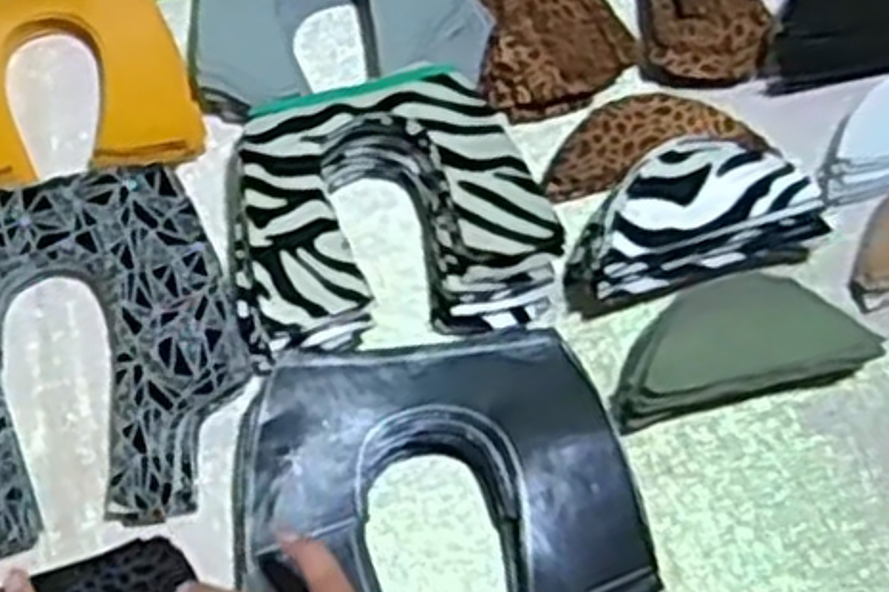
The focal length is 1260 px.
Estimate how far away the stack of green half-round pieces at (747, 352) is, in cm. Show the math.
Endpoints: (610, 405), (881, 336)
Physical size ≈ 14.0 cm
Apparent size = √((881 - 610)² + (405 - 336)²) = 280 px
Distance = focal length · physical size / apparent size = 1260 · 14.0 / 280 = 63.0 cm
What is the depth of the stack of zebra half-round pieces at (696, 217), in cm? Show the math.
Endpoints: (563, 275), (826, 201)
Physical size ≈ 13.9 cm
Apparent size = √((826 - 563)² + (275 - 201)²) = 273 px
Distance = focal length · physical size / apparent size = 1260 · 13.9 / 273 = 64.2 cm
